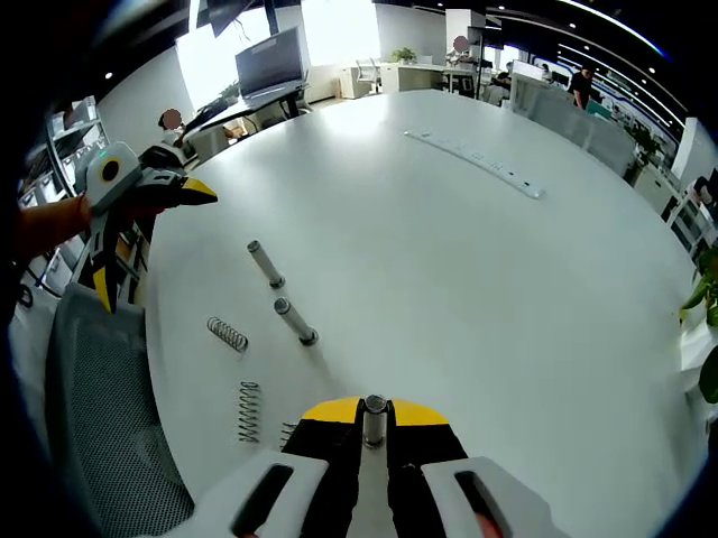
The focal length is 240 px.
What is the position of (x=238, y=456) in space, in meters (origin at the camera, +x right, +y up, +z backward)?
(-0.111, -0.144, -0.140)

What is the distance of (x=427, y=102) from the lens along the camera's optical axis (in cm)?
61.8

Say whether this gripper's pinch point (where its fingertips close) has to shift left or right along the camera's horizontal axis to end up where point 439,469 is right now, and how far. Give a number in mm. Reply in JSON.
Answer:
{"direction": "right", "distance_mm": 17}

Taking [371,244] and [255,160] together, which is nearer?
[371,244]

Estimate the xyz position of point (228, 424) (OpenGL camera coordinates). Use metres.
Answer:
(-0.124, -0.121, -0.156)

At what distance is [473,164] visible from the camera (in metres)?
0.346

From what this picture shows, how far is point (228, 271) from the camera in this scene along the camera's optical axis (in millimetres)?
252

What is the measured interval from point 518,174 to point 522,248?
20.2cm

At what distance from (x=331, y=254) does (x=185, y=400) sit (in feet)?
0.735

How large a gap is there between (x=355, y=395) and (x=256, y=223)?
0.848 feet

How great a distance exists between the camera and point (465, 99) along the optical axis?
683 millimetres

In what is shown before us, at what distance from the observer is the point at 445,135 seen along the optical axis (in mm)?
424

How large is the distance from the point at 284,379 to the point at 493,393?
17.1cm

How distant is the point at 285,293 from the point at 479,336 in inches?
7.34

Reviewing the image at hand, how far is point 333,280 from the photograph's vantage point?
9.07 inches

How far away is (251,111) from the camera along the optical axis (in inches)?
18.82

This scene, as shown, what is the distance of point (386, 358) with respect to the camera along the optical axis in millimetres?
185

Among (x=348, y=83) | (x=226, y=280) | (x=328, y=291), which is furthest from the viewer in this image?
(x=348, y=83)

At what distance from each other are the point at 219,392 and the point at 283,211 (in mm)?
243

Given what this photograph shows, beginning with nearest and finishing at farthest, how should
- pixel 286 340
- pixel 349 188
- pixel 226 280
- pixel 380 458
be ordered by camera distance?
pixel 380 458 → pixel 286 340 → pixel 226 280 → pixel 349 188

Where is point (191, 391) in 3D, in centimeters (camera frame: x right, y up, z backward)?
(-17.9, -10.5, -17.2)

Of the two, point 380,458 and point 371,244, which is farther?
point 371,244

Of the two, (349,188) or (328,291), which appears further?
(349,188)

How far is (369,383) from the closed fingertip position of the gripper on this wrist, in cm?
5.1

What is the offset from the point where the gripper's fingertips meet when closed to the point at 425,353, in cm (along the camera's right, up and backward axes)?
(4.1, 0.8, -5.8)

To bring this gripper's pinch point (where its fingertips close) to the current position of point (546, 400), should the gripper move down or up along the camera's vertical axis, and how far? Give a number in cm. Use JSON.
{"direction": "down", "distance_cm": 3.6}

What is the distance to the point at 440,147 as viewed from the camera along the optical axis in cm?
38.4
